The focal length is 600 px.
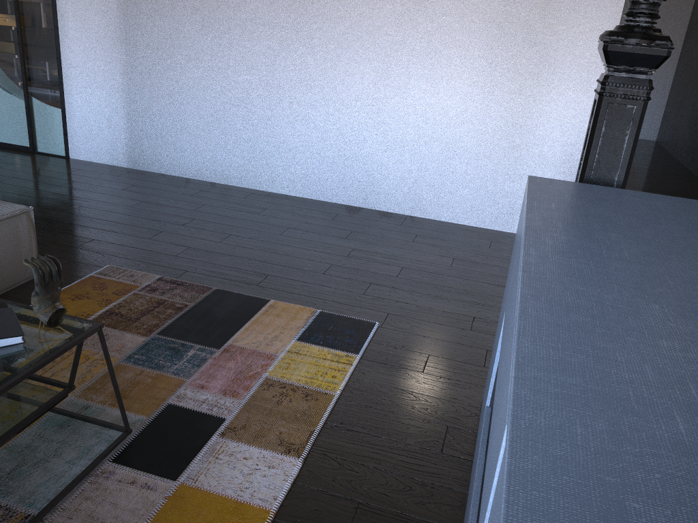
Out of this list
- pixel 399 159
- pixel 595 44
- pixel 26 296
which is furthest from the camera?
pixel 399 159

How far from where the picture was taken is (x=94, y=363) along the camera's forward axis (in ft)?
7.24

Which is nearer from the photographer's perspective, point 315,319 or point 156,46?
point 315,319

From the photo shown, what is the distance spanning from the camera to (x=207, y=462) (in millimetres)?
1779

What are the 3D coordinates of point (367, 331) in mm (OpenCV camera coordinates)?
(78, 288, 2616)

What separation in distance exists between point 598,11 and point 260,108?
2289 millimetres

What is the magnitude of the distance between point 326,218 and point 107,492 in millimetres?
2652

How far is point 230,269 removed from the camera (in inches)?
124

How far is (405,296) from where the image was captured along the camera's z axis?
302 cm

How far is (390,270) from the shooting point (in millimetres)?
3316

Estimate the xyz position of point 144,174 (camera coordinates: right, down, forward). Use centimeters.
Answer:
(-159, -71, 470)

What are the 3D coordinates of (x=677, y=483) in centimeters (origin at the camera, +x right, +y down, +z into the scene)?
(33, 22, 62)

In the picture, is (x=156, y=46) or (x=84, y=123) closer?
(x=156, y=46)

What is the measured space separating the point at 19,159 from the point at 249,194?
1.95m

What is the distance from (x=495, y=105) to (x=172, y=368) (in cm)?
272

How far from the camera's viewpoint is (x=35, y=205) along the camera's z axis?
3802 mm

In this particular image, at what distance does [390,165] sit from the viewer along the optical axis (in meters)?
4.24

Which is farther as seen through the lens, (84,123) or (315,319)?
(84,123)

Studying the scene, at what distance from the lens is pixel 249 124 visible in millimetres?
4432

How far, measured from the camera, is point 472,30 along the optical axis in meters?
3.80

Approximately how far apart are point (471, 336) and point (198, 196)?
2421 mm

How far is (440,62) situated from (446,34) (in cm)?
18

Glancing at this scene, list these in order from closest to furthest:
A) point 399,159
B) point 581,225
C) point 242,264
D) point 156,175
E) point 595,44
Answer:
point 581,225
point 242,264
point 595,44
point 399,159
point 156,175
